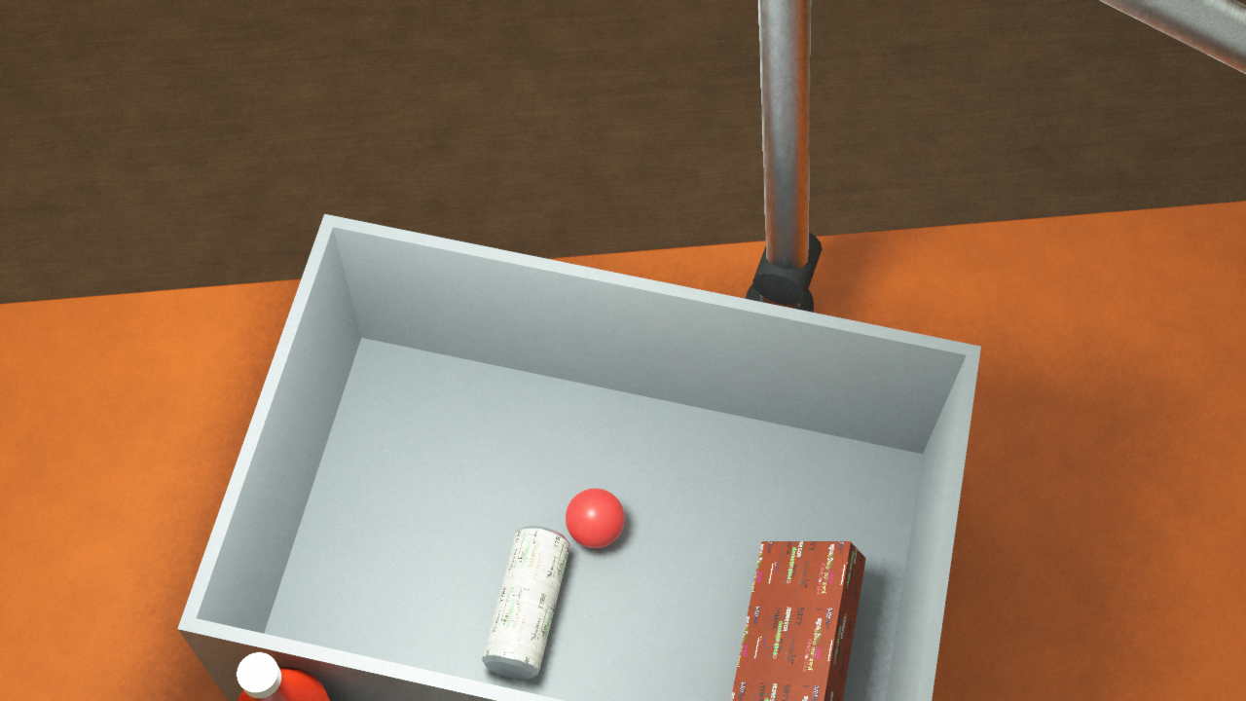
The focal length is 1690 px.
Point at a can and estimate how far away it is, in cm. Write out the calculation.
Pixel: (526, 603)
Opposite edges: (507, 675), (544, 528)
Apparent span = √((544 − 507)² + (675 − 528)²) = 152 px
True span ≈ 13.9 cm
Depth = focal length × true span ÷ apparent span = 1690 × 13.9 ÷ 152 = 154.5 cm
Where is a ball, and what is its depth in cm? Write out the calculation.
Pixel: (595, 518)
Opposite edges: (574, 539), (616, 497)
Apparent span = √((616 − 574)² + (539 − 497)²) = 59 px
True span ≈ 5.6 cm
Depth = focal length × true span ÷ apparent span = 1690 × 5.6 ÷ 59 = 160.4 cm
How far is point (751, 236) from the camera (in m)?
2.518
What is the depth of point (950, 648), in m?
1.590
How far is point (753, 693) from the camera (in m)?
1.520
